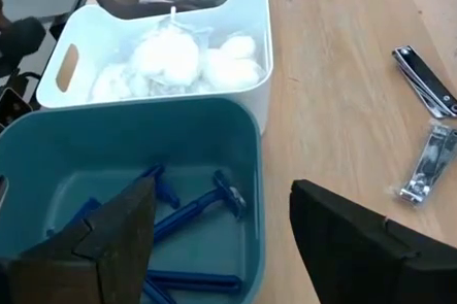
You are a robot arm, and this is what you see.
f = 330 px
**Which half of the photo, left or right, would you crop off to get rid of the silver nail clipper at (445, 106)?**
Right

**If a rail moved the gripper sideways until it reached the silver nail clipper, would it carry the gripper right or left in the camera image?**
Right

